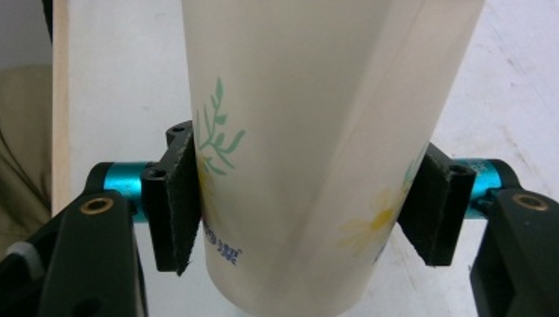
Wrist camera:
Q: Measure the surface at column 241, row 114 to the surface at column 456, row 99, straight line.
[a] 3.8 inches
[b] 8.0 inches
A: [b]
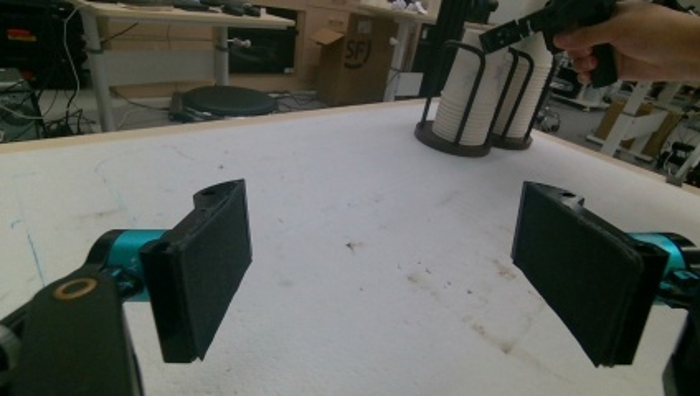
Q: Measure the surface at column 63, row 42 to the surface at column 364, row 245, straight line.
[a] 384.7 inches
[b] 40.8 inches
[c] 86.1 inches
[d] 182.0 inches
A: [c]
